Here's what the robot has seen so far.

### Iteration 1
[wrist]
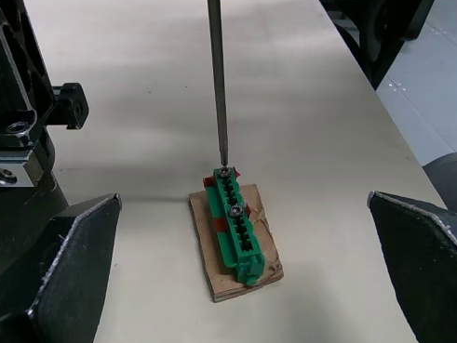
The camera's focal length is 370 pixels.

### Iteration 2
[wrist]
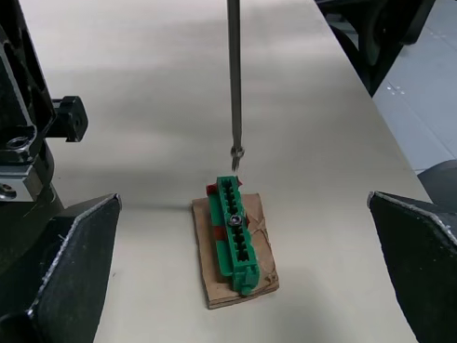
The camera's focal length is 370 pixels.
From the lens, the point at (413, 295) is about 8.1 cm away.
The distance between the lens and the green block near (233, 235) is 13.4 cm.
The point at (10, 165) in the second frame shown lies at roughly 9.3 cm from the camera.
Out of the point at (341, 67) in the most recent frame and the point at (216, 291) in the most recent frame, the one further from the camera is the point at (341, 67) in the most recent frame.
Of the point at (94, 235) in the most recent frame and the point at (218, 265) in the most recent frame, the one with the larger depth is the point at (218, 265) in the most recent frame.
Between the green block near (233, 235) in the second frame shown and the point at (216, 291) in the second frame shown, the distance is 2.1 cm.
